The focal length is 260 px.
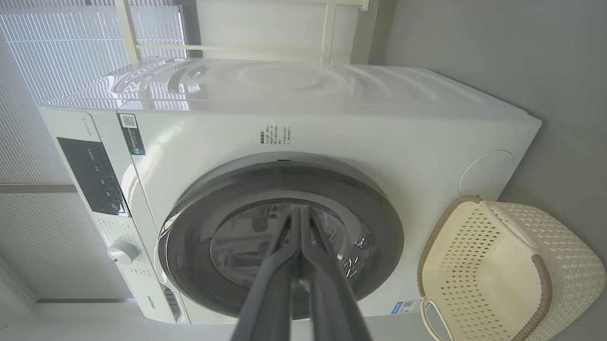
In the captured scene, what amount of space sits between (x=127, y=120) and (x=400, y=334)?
3.223ft

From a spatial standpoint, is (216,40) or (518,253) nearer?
(518,253)

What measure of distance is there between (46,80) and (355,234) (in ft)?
5.070

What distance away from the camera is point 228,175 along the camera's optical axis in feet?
1.297

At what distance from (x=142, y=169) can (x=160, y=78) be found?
20.3 cm

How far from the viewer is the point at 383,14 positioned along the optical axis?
1060 millimetres

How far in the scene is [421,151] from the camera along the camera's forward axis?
44.9cm

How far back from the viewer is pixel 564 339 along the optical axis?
0.386 m

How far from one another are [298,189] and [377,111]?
183mm

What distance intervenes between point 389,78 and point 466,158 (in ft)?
0.896

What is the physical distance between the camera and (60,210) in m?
1.400

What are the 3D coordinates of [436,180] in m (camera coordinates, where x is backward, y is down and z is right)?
(-0.482, 0.019, 0.243)

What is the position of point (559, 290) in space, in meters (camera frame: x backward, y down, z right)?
(-0.329, 0.159, 0.343)

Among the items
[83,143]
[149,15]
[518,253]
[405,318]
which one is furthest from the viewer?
[149,15]

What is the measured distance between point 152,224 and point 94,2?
3.766 ft

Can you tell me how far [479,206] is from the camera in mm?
456

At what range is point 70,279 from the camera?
1.623 meters

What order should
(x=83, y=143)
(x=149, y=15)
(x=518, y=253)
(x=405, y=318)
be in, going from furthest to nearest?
(x=149, y=15)
(x=405, y=318)
(x=518, y=253)
(x=83, y=143)

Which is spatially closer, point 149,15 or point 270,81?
point 270,81

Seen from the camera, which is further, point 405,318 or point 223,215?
point 405,318

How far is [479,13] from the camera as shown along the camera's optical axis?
635 millimetres

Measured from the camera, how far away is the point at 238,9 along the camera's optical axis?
3.763ft

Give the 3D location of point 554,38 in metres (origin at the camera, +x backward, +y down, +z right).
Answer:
(-0.457, -0.229, 0.435)
